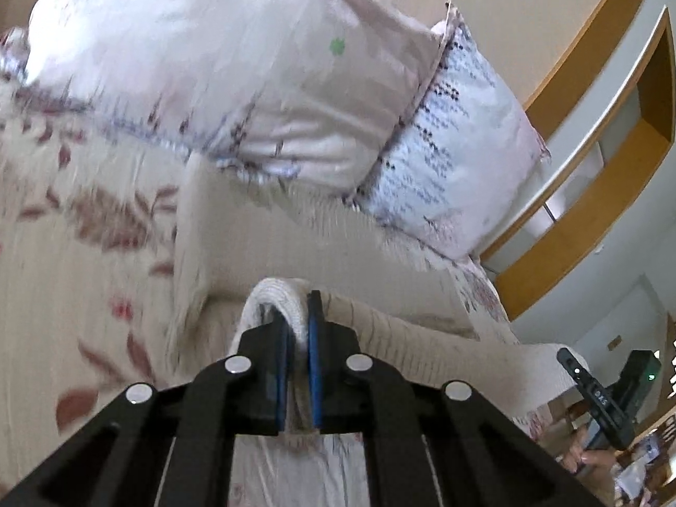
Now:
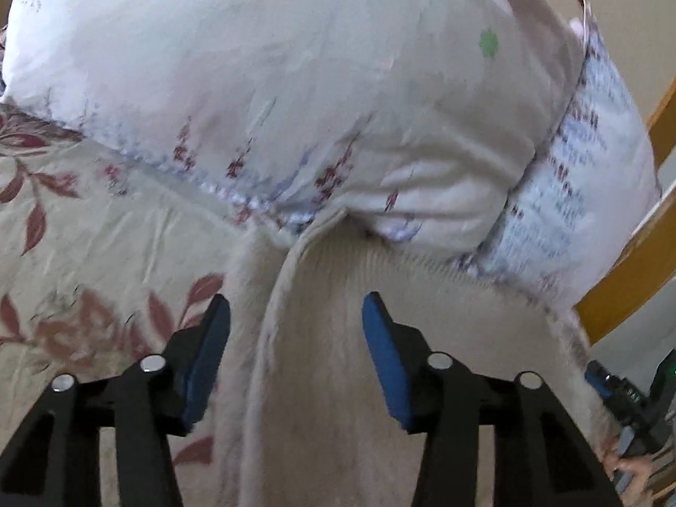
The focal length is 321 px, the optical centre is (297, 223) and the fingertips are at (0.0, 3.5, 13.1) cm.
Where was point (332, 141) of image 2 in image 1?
[239, 109]
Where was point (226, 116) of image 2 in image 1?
[181, 95]
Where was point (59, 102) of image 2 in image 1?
[78, 85]
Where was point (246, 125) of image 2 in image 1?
[192, 100]
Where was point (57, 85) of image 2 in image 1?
[78, 75]
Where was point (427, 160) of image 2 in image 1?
[300, 120]
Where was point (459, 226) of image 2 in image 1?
[332, 167]
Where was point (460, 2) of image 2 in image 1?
[317, 23]
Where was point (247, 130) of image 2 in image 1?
[192, 103]
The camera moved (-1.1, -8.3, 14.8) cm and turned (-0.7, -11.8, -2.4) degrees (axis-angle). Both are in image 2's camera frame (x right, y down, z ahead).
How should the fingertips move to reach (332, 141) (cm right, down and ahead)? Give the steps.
In image 1: (239, 109)
Lens distortion: too large to triangulate
Depth by eye ≈ 20.4 cm
Right of the camera = (x - centre x) × depth / focal length = (332 - 297) × 20.4 / 321 = 2.2 cm
Down from the camera = (y - centre y) × depth / focal length = (141 - 223) × 20.4 / 321 = -5.2 cm
Offset = (right, down, depth) - fingertips = (2.2, -5.2, 20.4) - (0.0, 3.5, 13.1) = (2.2, -8.7, 7.3) cm
Would closing now pinch that exact spot? no
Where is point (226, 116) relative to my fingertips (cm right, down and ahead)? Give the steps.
In image 1: (181, 95)
Lens distortion: too large to triangulate
Depth by eye ≈ 18.7 cm
Right of the camera ≈ -4.4 cm
Down from the camera ≈ -6.5 cm
Offset = (right, down, depth) - fingertips = (-4.4, -6.5, 18.7) - (0.0, 3.5, 13.1) = (-4.4, -10.0, 5.6) cm
Would closing now pinch that exact spot? no
